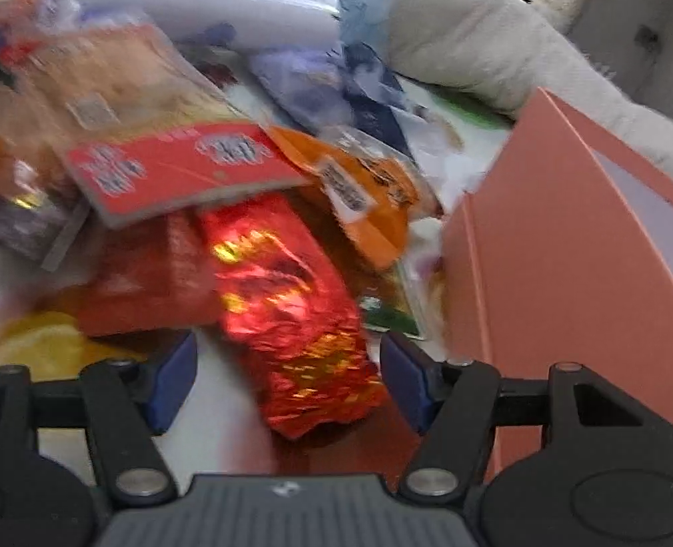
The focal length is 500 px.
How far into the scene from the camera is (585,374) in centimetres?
8.9

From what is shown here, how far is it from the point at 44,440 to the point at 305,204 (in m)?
0.169

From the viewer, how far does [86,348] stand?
0.165m

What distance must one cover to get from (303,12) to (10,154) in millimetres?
255

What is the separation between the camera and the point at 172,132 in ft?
0.672

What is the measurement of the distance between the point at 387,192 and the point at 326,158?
1.41 inches

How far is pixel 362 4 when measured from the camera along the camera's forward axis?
41.4 centimetres

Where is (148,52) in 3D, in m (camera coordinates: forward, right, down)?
(0.251, -0.108, -0.127)

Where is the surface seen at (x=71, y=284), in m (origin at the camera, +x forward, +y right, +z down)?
(0.179, -0.106, 0.007)

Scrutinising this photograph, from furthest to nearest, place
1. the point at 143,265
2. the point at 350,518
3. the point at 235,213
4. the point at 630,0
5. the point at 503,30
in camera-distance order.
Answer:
the point at 630,0
the point at 503,30
the point at 235,213
the point at 143,265
the point at 350,518

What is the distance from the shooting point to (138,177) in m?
0.177

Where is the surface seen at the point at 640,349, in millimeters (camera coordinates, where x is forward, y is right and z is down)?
(127, 91, 25)

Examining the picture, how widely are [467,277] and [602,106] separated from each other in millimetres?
491

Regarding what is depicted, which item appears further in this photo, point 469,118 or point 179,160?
point 469,118

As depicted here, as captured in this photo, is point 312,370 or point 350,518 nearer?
point 350,518

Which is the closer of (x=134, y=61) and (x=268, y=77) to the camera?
(x=134, y=61)

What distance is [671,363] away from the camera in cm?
11.3

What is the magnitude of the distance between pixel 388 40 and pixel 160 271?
444 mm

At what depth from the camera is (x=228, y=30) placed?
0.331m

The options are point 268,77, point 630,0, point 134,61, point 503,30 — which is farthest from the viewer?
point 630,0

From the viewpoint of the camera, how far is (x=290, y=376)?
0.599 feet

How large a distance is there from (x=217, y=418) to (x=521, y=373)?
0.118m

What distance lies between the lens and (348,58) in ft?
1.190
